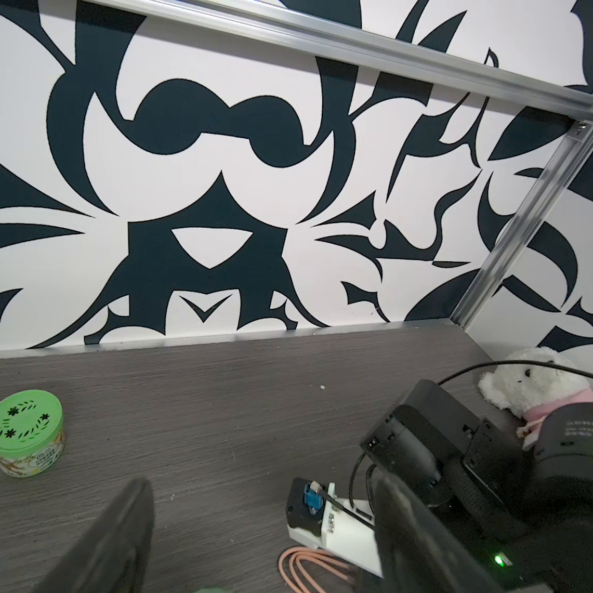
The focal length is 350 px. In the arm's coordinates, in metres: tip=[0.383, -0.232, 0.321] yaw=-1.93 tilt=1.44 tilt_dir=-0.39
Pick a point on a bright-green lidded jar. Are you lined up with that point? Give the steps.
Bright-green lidded jar: at (24, 439)
Where the gripper would land if lowered vertically: below the picture
Gap right in the picture ≈ -0.177 m
Gap up in the picture ≈ 0.158 m
Picture right, in the arm's axes = (cos(yaw), sin(yaw)) = (cos(-1.93), sin(-1.93)) = (-0.352, -0.936)
Picture up, in the arm's axes = (-sin(yaw), cos(yaw)) = (0.936, -0.352)
Move = gap right * picture right + gap up * picture up = -0.177 * (-0.352, -0.936) + 0.158 * (0.936, -0.352) = (0.210, 0.110) m
Target = tip + move = (0.383, -0.232) + (0.210, 0.110) = (0.593, -0.122) m
Length of the move = sqrt(0.210^2 + 0.110^2) = 0.237 m
Lined up (within 0.02 m)? 0.237 >= 0.02, so no
